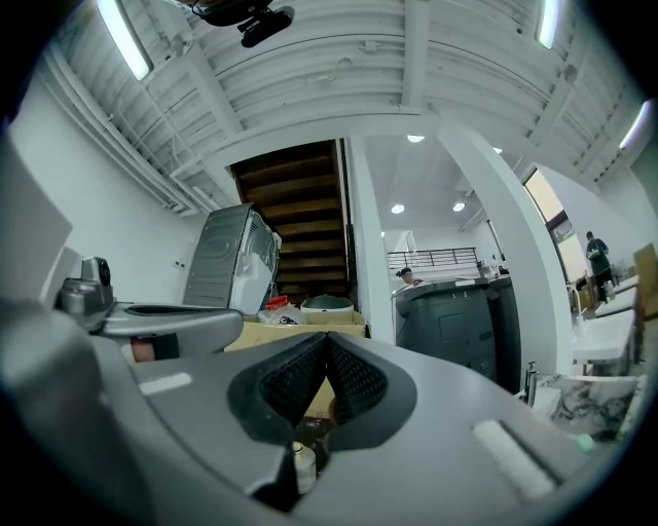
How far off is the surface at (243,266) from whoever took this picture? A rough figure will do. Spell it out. Three feet
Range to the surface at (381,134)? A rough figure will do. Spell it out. Four feet
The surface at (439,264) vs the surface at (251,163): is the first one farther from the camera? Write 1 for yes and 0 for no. 1
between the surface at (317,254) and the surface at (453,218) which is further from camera The surface at (453,218)
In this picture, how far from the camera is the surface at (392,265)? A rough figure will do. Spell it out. Nineteen feet
